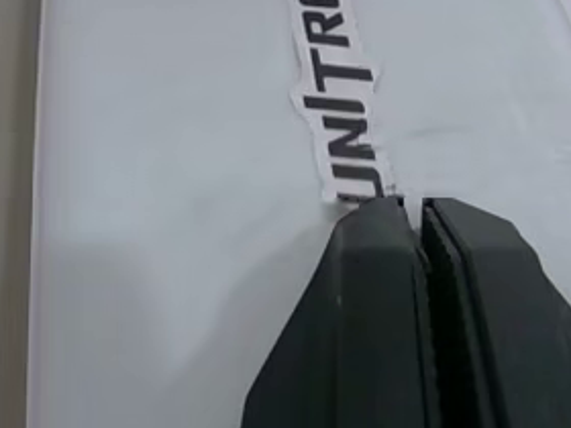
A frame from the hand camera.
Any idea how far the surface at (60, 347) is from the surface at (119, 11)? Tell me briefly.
About 5.3 cm.
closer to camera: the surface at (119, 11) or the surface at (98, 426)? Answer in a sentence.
The nearer one is the surface at (98, 426).
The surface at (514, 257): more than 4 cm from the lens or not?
yes
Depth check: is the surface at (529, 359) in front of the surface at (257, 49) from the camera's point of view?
yes
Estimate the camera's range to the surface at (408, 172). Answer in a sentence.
It's roughly 10.5 cm from the lens.
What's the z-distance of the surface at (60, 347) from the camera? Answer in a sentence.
I'd say 9.7 cm.
